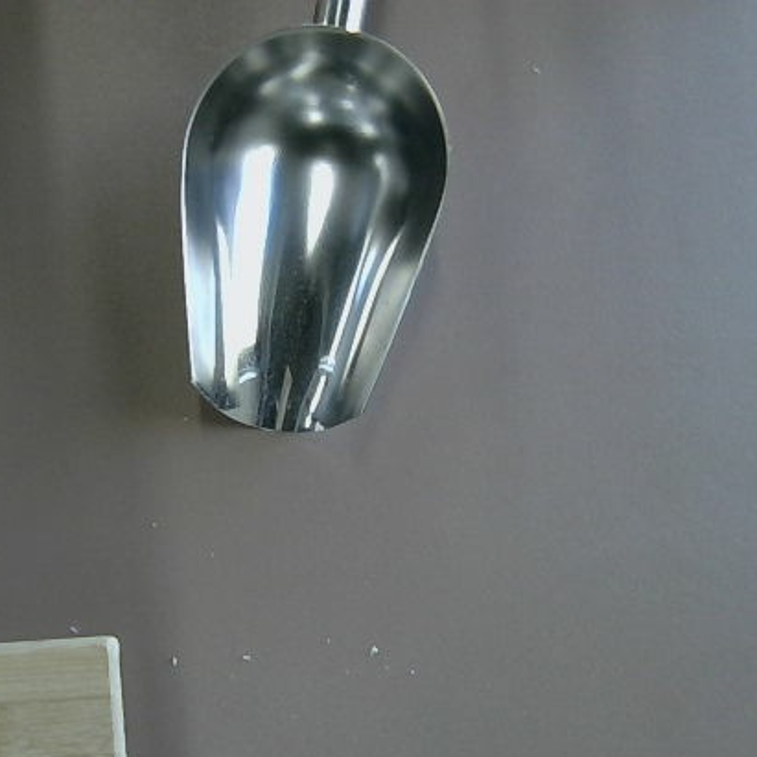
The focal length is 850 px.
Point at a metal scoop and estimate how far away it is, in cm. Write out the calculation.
Position in the image: (315, 155)
Opposite edges: (183, 215), (435, 215)
Size in the image = 435 - 183 = 252 px
True size: about 9.3 cm
Depth = focal length * true size / size in the image = 850 * 9.3 / 252 = 31.4 cm
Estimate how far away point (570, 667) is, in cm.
34.4
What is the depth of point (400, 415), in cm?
34.6
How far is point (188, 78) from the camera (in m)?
0.349
